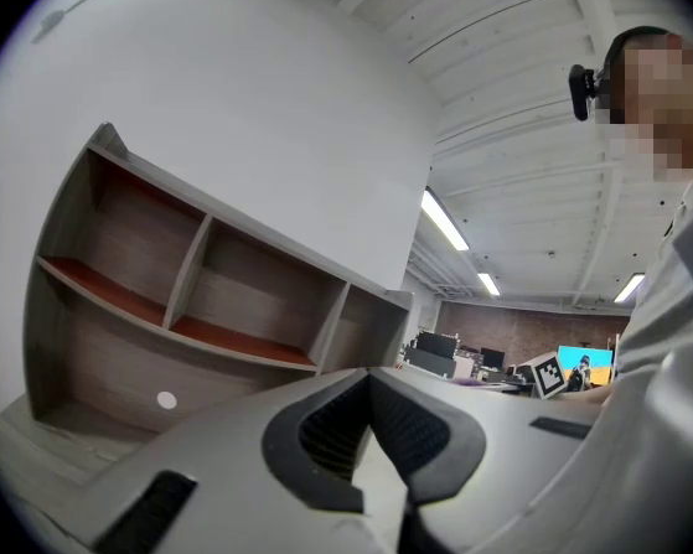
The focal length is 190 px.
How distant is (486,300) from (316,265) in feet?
20.13

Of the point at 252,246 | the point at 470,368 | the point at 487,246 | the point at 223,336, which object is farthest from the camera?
the point at 487,246

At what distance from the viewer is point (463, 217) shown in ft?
7.62

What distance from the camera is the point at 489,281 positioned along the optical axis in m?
3.18

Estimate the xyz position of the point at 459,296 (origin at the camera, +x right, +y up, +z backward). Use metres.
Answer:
(3.613, -0.634, -5.402)

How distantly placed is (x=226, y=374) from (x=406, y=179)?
3.197ft

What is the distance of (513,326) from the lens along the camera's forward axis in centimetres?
395.5

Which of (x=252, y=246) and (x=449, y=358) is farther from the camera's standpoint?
(x=449, y=358)

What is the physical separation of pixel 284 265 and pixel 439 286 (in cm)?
553.3

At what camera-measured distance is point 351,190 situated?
0.60 meters

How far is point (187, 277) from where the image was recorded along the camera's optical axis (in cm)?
27.3

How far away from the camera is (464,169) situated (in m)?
1.59

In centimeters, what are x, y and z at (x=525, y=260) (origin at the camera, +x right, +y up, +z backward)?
(312.8, 29.5, -249.8)

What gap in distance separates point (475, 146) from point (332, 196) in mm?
1701

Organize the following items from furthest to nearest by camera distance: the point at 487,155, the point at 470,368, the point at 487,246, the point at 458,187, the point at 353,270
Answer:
the point at 487,246 > the point at 470,368 > the point at 458,187 > the point at 487,155 > the point at 353,270

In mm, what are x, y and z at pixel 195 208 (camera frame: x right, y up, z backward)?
(-264, 119, -267)

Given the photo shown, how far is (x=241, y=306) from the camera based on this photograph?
42.1 centimetres

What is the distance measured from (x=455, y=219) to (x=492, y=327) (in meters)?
3.98

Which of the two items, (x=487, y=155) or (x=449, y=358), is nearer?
(x=487, y=155)

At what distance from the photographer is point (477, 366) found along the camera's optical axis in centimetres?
209.5

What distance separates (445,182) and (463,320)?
4799mm

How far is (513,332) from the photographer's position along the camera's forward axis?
12.742 feet
